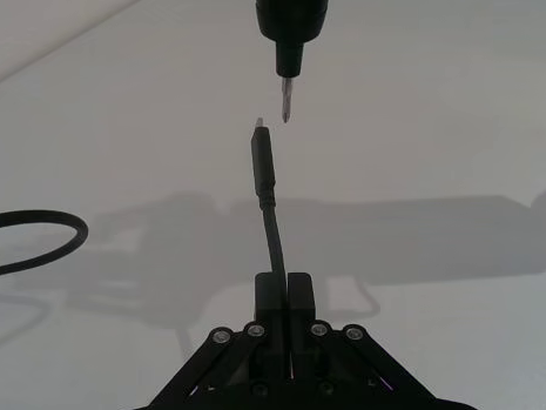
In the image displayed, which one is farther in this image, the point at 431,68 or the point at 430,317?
the point at 431,68

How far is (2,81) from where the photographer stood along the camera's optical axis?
48.1cm

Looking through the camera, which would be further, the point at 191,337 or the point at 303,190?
the point at 303,190

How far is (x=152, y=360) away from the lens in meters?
0.27

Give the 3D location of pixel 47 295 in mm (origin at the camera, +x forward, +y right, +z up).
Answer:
(295, -147, -59)

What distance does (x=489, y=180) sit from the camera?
355mm

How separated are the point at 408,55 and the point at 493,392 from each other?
0.37 meters

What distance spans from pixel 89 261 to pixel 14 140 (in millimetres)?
164

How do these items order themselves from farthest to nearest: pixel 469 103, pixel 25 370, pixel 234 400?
pixel 469 103
pixel 25 370
pixel 234 400

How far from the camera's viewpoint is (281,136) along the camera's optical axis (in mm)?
406

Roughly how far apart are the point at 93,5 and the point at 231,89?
24.0 centimetres

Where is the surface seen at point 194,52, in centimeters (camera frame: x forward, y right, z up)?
(53.5, -8.9, 17.2)

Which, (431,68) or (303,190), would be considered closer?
(303,190)

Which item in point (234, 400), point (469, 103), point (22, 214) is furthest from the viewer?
point (469, 103)

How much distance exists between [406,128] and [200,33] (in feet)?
0.97

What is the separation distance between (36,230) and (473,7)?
22.32 inches

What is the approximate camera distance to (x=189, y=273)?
30.5cm

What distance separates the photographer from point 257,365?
141 mm

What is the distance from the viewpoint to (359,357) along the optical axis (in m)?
0.14

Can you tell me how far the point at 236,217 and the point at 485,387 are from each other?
0.637ft

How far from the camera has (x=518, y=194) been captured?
344 mm

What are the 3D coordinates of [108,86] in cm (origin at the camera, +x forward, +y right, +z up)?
(47.8, -16.8, 12.1)

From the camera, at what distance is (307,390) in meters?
0.12
